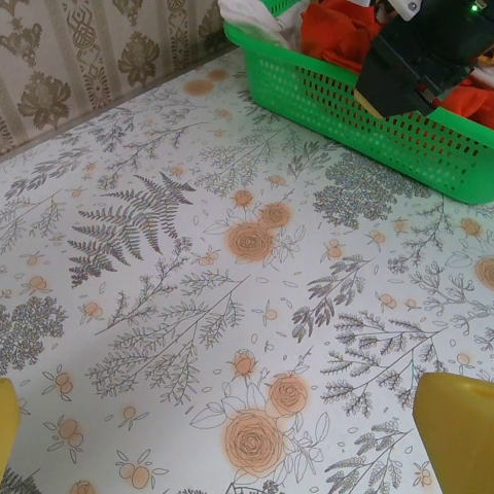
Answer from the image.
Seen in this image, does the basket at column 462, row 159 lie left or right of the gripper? Right
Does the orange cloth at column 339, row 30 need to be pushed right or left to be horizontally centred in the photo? Left
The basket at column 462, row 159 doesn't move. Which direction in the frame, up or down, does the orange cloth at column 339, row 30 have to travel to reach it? Down
